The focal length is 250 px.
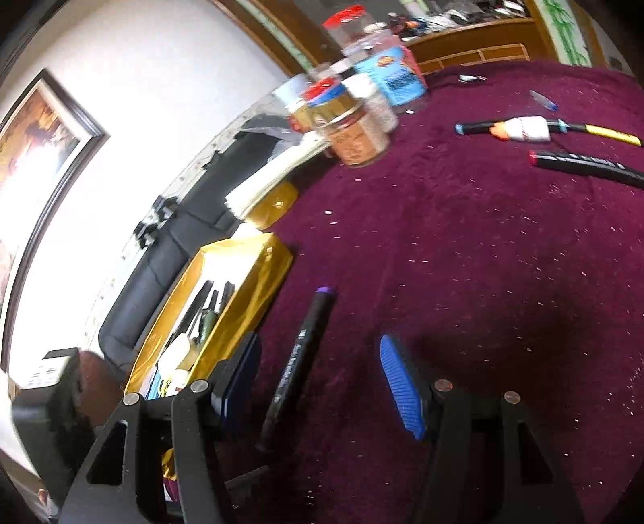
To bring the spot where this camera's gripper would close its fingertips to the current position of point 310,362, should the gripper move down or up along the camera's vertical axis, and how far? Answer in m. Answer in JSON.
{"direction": "down", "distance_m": 0.036}

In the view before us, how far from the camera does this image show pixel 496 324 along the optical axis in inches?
4.72

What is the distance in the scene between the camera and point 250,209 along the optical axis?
35.8 centimetres

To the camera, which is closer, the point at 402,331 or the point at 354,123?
the point at 402,331

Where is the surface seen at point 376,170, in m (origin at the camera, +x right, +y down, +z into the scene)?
(0.074, -0.134, 0.304)

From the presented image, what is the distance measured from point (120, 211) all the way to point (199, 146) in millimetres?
629

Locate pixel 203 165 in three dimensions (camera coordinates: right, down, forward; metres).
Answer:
(-0.731, -0.655, 1.308)

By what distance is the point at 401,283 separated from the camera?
18.3cm

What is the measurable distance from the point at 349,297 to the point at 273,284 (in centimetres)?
9.8

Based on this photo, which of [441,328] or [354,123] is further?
[354,123]

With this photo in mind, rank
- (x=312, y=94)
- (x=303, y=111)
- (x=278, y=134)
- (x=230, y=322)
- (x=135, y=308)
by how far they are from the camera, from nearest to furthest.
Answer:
1. (x=230, y=322)
2. (x=312, y=94)
3. (x=303, y=111)
4. (x=135, y=308)
5. (x=278, y=134)

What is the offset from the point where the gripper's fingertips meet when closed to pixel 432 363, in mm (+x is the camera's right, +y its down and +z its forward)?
(68, 20, 4)

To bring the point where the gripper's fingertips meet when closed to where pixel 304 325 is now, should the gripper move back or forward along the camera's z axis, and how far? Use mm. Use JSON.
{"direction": "forward", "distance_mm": 72}

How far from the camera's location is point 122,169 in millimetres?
1017

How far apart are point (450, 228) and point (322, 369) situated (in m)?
0.153

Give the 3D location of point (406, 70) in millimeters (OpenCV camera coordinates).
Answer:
(147, -344, 301)

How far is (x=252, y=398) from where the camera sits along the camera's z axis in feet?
0.661

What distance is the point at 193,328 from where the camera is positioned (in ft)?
1.108

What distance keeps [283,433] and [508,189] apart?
27.5 centimetres

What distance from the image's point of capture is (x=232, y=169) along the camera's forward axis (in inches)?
48.80

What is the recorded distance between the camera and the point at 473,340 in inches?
4.89

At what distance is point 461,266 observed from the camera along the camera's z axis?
158 millimetres

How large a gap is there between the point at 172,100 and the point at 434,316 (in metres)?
1.771

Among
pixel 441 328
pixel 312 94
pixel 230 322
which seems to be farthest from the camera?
pixel 312 94

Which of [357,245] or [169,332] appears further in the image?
[169,332]

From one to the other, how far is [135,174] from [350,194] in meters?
1.450

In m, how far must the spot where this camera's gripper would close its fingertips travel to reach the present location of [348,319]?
0.069
